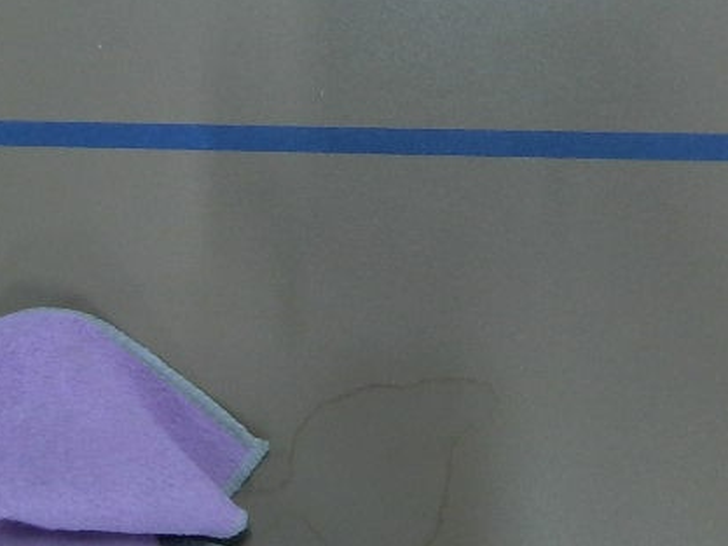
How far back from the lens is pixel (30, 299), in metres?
0.327 metres.
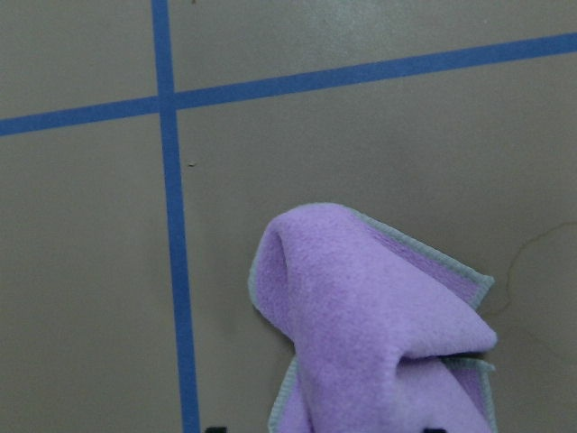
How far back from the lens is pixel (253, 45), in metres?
0.238 metres.
